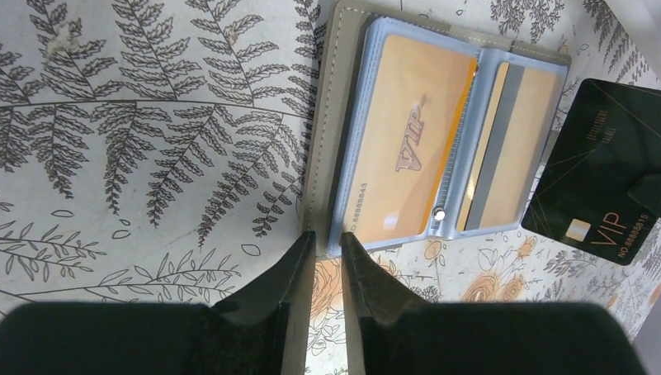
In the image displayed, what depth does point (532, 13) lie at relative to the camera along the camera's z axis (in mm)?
178

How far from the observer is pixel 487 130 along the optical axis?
17.0cm

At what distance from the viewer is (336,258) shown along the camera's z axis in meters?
0.17

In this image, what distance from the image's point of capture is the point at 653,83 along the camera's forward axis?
0.899 ft

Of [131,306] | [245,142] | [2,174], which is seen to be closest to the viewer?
[131,306]

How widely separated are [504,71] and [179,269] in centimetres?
16.1

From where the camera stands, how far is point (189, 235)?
12.7cm

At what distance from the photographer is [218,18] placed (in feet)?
0.36

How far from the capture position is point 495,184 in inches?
7.47

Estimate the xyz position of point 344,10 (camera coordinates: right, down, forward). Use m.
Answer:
(0.005, -0.062, 0.125)

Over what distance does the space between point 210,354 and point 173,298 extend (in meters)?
0.11

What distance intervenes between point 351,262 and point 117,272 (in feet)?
0.26

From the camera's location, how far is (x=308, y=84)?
130 mm

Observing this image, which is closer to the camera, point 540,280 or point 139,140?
point 139,140

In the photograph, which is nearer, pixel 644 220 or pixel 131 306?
pixel 131 306

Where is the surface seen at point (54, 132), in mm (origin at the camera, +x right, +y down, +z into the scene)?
(-76, -15, 98)

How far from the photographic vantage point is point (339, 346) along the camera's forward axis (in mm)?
188

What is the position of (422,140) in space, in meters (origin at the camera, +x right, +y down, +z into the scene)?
(0.039, -0.020, 0.152)

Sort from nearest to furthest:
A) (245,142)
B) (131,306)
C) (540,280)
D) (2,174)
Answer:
(131,306), (2,174), (245,142), (540,280)

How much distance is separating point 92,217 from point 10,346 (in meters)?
0.09

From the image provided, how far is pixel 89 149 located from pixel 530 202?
0.22 metres

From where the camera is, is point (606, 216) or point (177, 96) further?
point (606, 216)

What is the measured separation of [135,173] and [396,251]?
0.13m
